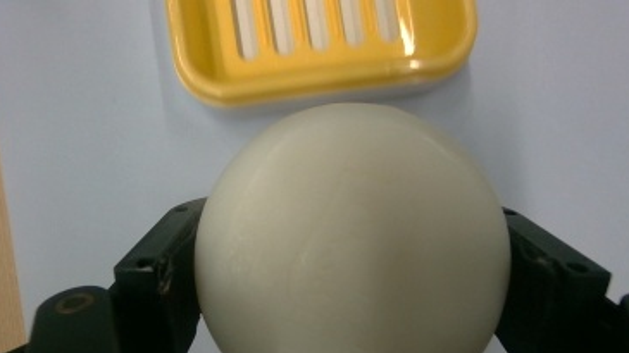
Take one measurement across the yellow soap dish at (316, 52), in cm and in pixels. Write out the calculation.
Actual span ≈ 12.5 cm
Opposite edges: (173, 53), (469, 53)
Apparent span = 469 − 173 = 296 px
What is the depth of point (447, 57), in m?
0.160
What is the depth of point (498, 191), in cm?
19.9
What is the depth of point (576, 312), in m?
0.063
